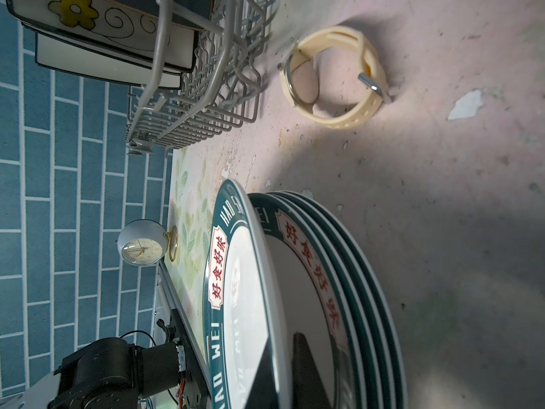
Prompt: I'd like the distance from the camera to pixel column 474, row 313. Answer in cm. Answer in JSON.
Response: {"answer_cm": 8.5}

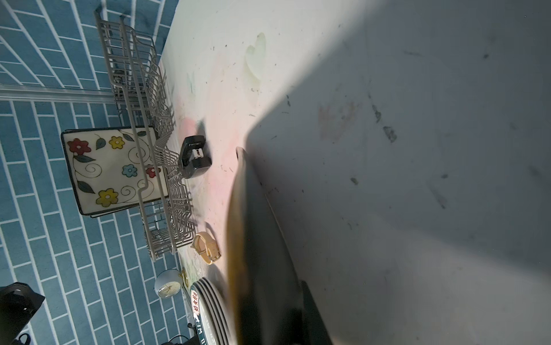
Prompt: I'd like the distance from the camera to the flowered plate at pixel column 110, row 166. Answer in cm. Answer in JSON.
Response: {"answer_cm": 55.6}

